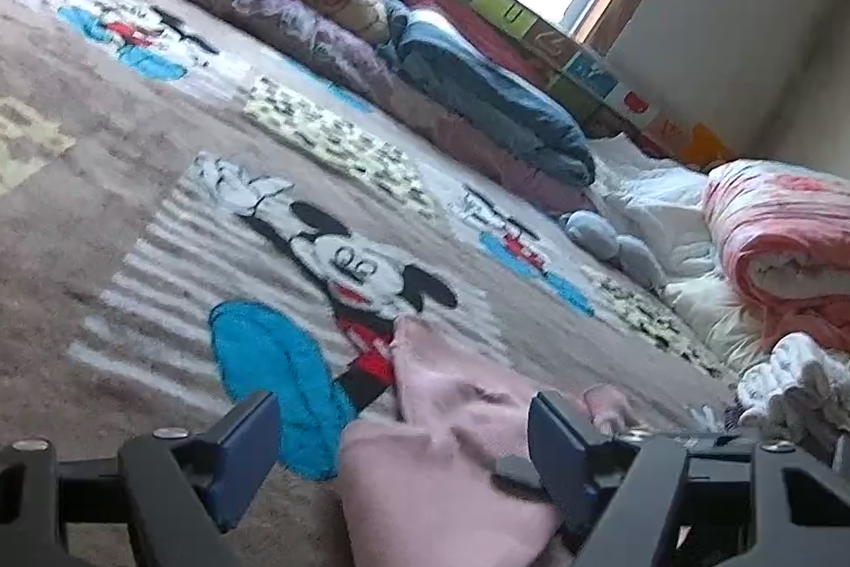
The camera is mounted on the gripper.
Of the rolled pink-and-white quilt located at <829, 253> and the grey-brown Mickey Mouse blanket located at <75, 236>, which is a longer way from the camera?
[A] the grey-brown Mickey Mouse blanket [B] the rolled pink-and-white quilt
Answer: B
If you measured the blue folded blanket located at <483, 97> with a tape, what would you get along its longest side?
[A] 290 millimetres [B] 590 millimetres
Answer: B
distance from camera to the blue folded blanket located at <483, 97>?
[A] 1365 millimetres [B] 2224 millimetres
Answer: A
